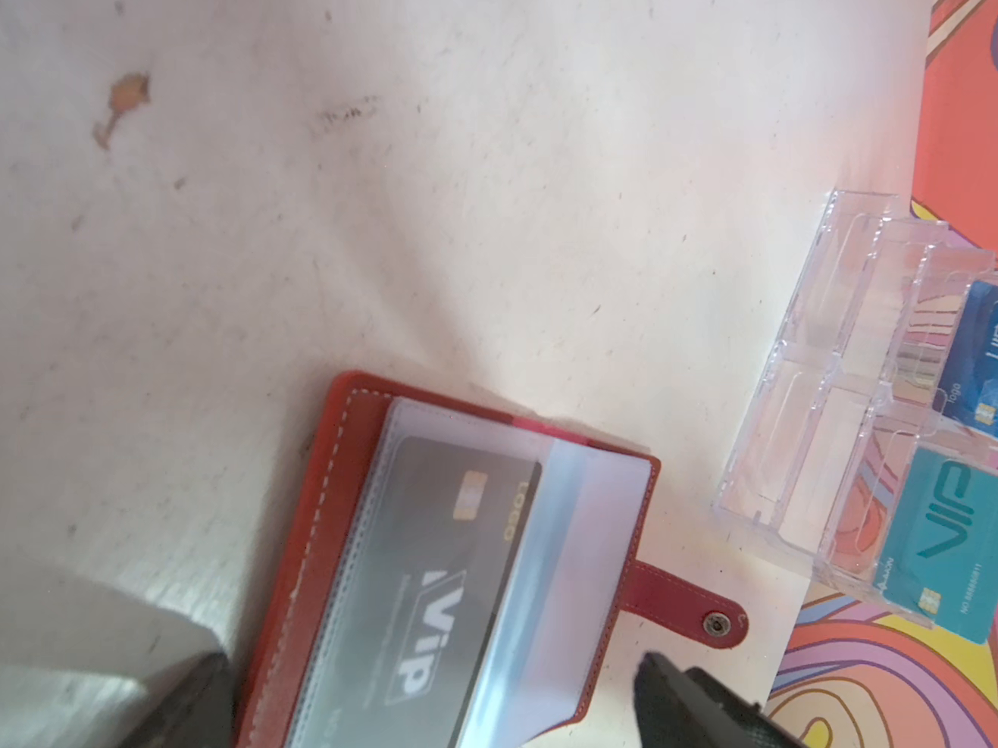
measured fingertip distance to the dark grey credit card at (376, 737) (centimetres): 3.4
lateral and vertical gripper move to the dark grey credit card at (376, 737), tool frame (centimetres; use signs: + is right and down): [-1.3, 3.0]
